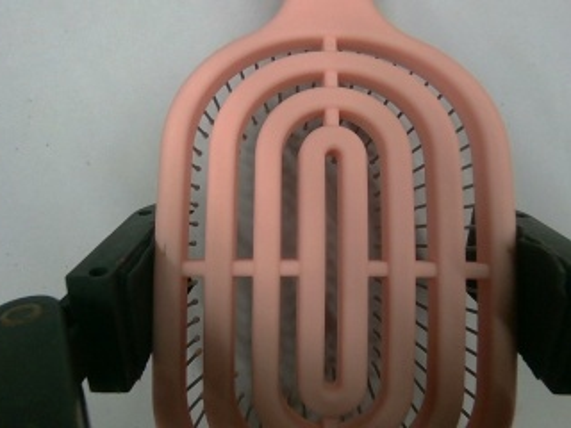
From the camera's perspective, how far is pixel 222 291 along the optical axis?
0.071 m

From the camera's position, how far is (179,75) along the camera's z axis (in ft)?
0.376

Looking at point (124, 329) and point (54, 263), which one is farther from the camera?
point (54, 263)

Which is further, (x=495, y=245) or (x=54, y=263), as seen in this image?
(x=54, y=263)

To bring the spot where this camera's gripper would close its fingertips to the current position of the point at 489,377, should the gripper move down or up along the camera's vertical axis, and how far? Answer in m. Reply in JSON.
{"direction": "down", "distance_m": 0.020}

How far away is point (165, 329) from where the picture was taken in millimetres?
73

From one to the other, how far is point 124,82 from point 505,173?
4.07 inches

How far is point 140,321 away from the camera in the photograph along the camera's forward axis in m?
0.070

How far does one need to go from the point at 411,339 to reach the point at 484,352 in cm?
1.3

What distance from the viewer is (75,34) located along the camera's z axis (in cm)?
11.5

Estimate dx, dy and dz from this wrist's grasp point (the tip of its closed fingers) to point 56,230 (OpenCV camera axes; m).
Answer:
(-0.077, -0.004, 0.000)

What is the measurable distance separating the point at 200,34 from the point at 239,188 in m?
0.051

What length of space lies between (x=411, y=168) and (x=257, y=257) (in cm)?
3.4

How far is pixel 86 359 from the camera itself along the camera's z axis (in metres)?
0.065

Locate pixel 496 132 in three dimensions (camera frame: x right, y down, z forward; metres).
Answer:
(0.041, -0.016, 0.074)

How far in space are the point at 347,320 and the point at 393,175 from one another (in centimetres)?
2.8

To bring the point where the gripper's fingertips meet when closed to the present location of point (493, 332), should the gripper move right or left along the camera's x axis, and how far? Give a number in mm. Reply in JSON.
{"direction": "right", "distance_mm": 26}

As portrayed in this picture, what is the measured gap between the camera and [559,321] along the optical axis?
0.061 m

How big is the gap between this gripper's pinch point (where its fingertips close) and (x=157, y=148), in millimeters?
56

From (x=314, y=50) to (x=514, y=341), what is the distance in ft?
0.228

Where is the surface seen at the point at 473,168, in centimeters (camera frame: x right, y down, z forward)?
(3.7, -0.9, 7.5)

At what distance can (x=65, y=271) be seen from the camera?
0.367 feet

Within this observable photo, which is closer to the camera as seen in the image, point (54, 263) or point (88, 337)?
point (88, 337)

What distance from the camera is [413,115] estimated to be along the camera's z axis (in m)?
0.077

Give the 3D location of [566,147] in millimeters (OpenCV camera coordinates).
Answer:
(84, -20, 113)
